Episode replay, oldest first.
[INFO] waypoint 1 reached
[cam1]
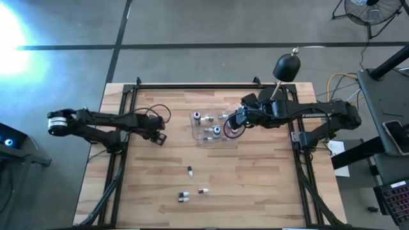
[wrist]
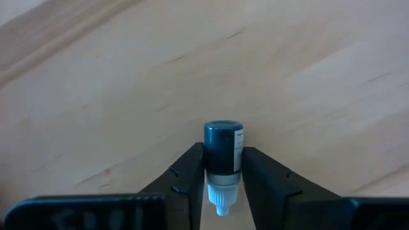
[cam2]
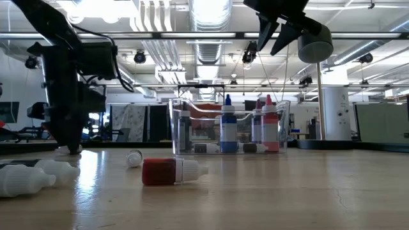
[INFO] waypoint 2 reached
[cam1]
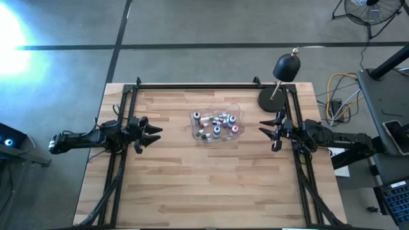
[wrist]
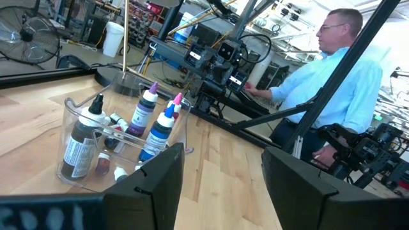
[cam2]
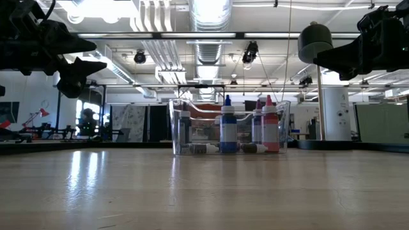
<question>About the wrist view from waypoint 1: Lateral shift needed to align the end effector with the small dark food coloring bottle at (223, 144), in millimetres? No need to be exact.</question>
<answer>2 mm left</answer>
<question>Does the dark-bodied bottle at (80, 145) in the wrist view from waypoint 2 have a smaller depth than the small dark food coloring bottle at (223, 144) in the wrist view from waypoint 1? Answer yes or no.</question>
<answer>no</answer>
